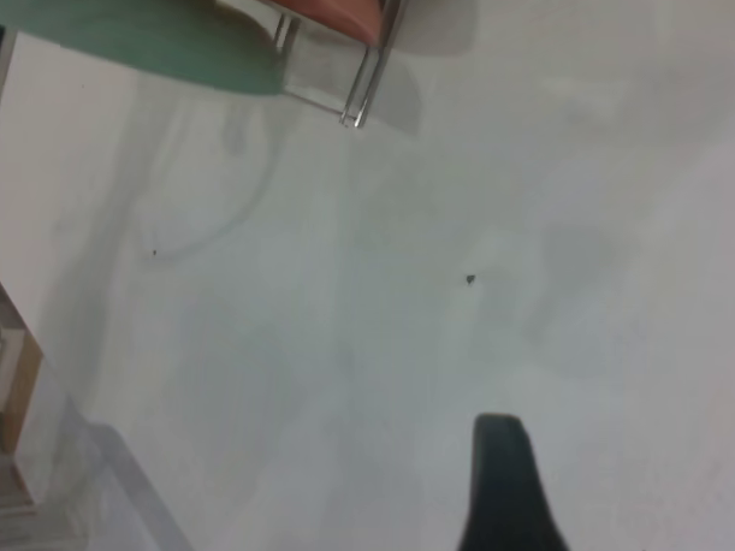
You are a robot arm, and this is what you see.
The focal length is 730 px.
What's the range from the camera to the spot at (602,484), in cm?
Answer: It's about 27.0 cm away.
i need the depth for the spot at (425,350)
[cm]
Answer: It's roughly 33.6 cm from the lens.
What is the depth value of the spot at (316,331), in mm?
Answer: I'd estimate 392 mm.
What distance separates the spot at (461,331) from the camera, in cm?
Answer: Around 32.2 cm.
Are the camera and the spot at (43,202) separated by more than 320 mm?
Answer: Yes.
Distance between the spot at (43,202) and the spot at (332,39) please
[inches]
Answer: Close to 15.9 in.
